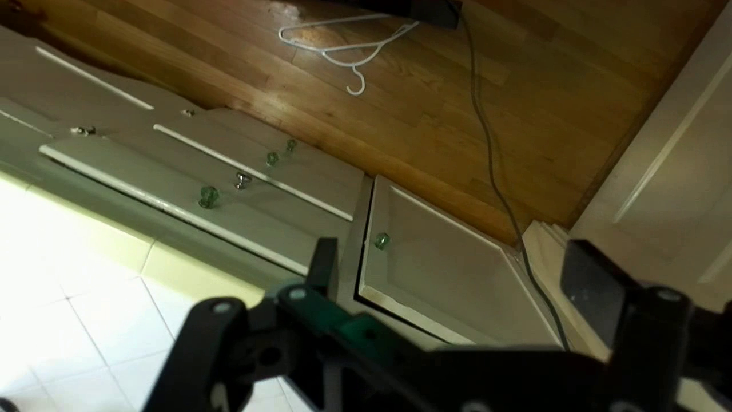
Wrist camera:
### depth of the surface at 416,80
About 131.6 cm

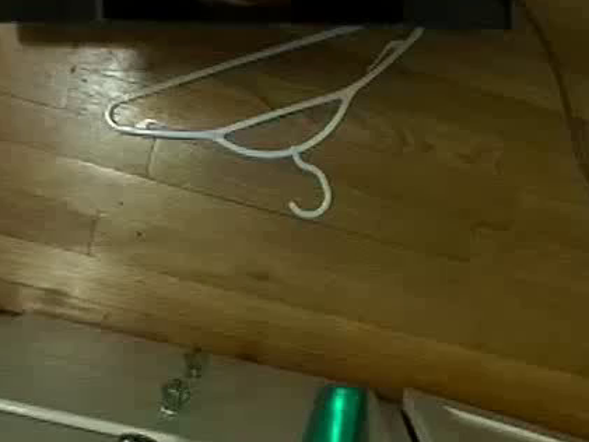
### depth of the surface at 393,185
About 140.3 cm

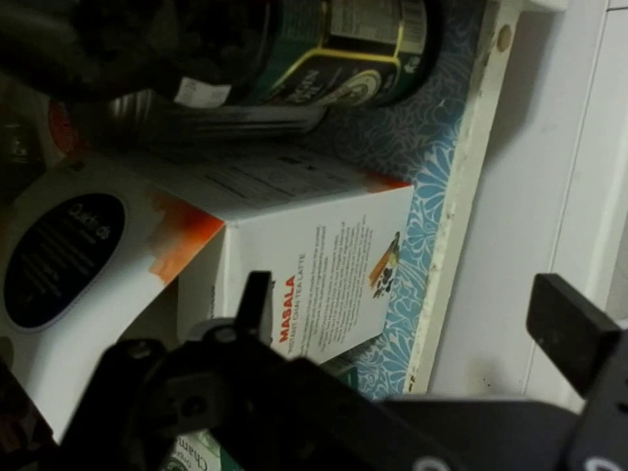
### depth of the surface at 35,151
About 33.6 cm

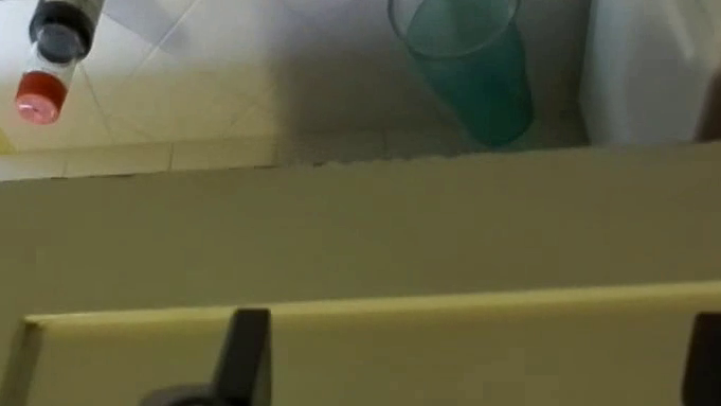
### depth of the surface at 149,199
About 32.4 cm

